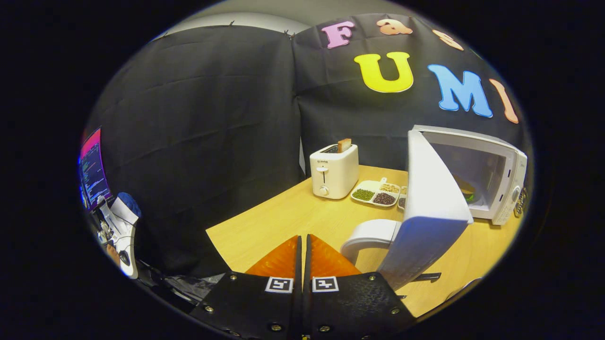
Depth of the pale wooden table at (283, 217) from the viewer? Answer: 45.7 centimetres
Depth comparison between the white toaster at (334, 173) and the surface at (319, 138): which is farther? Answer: The surface at (319, 138)
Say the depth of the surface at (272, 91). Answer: 78.3 centimetres
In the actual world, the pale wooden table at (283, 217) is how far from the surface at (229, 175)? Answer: 45.6 centimetres
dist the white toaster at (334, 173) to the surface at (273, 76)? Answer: 80.7 centimetres
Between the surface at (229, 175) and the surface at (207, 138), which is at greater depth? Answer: The surface at (229, 175)
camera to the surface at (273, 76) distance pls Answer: 75.0 centimetres
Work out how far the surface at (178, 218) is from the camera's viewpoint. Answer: 55.9 centimetres
